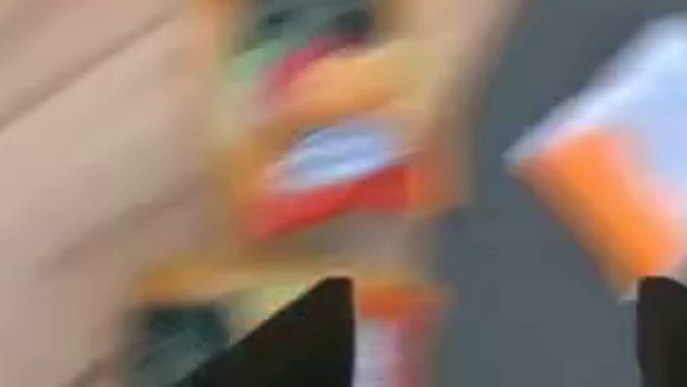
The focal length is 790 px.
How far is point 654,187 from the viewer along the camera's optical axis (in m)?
0.232

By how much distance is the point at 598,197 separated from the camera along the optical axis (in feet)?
0.757

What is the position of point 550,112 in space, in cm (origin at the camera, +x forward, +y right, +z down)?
(23.1, 6.3, -2.4)

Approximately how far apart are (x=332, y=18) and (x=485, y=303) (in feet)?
0.302

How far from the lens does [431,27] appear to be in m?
0.225

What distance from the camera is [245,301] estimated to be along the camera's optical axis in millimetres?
200

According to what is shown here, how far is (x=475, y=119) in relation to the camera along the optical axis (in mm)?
226

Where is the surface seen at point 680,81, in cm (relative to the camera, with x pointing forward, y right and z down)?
(23.0, 10.4, -3.5)

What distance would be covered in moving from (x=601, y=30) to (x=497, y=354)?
0.342ft

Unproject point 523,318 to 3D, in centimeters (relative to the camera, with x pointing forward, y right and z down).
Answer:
(22.9, 5.4, 3.7)

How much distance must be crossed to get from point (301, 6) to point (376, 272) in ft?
0.250

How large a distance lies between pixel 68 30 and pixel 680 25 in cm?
17.7

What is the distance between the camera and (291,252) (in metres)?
0.211

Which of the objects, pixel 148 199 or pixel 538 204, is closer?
pixel 148 199

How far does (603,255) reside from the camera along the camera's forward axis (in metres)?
0.234

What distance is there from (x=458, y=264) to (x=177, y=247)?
0.078 meters

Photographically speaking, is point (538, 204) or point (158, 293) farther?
point (538, 204)

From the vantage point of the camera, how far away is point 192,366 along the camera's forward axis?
19.9 centimetres

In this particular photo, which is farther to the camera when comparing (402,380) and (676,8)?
(676,8)

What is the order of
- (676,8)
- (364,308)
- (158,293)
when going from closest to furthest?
1. (158,293)
2. (364,308)
3. (676,8)

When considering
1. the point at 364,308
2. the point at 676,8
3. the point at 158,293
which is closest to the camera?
the point at 158,293

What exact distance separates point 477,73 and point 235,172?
0.249 ft

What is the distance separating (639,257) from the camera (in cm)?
23.3
